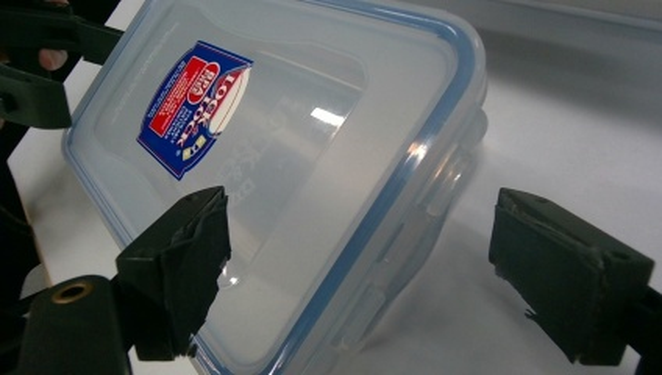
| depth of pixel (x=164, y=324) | 65 mm. |
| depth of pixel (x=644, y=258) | 60 mm. |
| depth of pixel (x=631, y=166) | 120 mm. |
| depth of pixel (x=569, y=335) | 68 mm. |
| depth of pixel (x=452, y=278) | 137 mm. |
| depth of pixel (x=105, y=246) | 256 mm. |
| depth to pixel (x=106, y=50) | 210 mm. |
